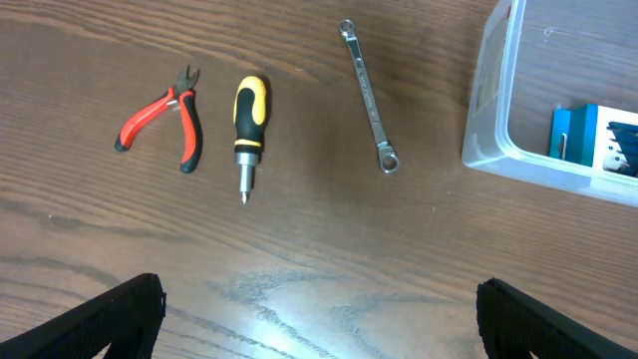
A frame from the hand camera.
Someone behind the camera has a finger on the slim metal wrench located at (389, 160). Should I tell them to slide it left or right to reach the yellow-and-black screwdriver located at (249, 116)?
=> left
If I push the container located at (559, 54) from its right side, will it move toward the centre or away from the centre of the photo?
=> toward the centre
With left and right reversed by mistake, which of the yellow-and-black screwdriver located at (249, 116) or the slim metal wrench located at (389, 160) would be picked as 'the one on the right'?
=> the yellow-and-black screwdriver
